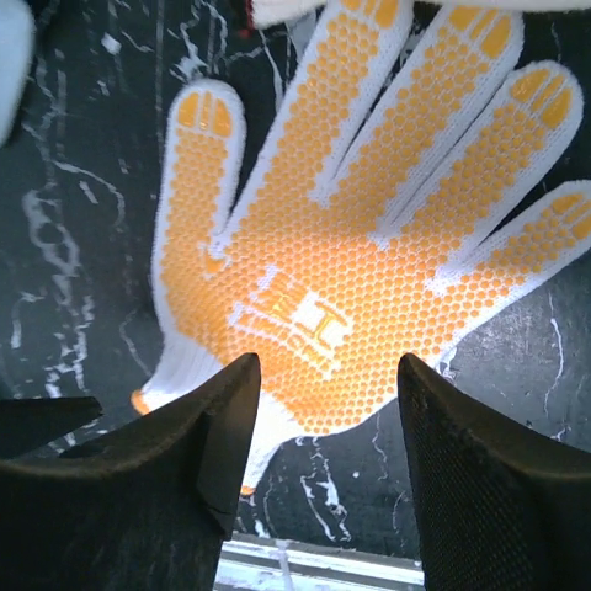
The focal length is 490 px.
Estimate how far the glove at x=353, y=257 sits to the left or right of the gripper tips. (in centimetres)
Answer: right by 0.9 centimetres
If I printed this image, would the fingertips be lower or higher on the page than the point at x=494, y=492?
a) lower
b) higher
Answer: b
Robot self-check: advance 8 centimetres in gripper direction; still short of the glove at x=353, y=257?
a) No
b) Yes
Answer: a
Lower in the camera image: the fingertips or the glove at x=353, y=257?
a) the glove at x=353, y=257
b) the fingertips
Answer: b
